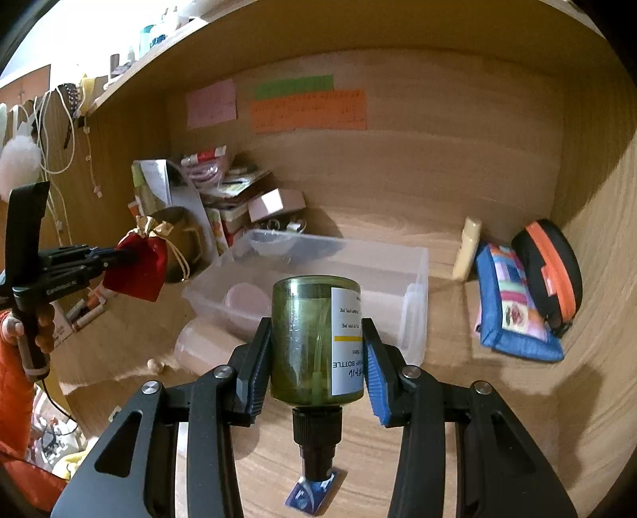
How far from the camera would you say the translucent tub @ <203, 351> is, in cm? Digits only.
Answer: 20.8
Camera-to-spot at <178, 347> range, in cm? Digits only.
Answer: 20.9
I'm checking: the cream tube @ <468, 248> further than 20 centimetres from the camera? Answer yes or no.
Answer: yes
Quick sanity check: the green pump bottle @ <314, 339> more than 14 centimetres out from the camera? Answer yes or no.
Answer: no
Estimate the real-world distance between the blue pouch @ <513, 311> and the translucent tub @ <203, 351>. (Unit: cm) Digits only.
Answer: 32.7
From this vantage point, how far off is the spot at <464, 242>, in cm? Digits only.
Answer: 31.0
The spot at <214, 265> vs the blue pouch @ <513, 311>, which is nearer the lens?
Answer: blue pouch @ <513, 311>
Range to the spot at <117, 224>, in cm? Digits only.
Answer: 39.6
